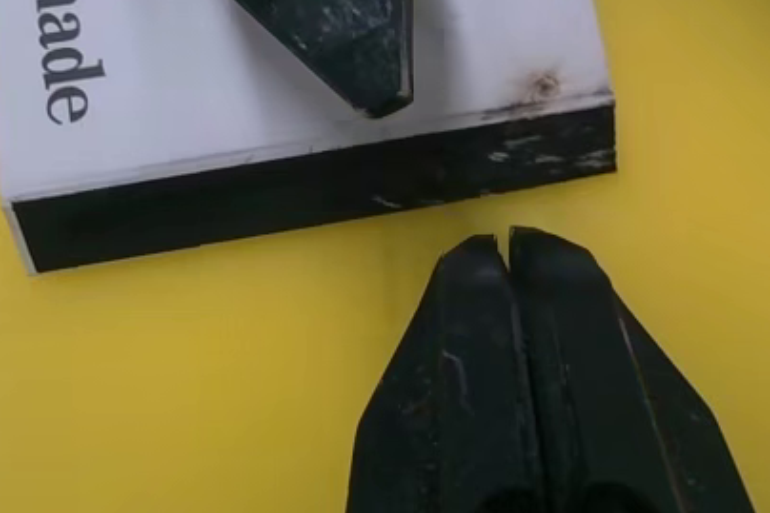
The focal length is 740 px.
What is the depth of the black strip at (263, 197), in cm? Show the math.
Real size ≈ 8.5 cm
Opposite edges: (25, 237), (613, 139)
Size in the image = sqrt((613 - 25)^2 + (237 - 139)^2) = 596 px
Depth = focal length * real size / size in the image = 740 * 8.5 / 596 = 10.6 cm
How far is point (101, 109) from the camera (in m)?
0.102
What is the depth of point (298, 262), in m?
0.106
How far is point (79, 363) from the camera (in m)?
0.099
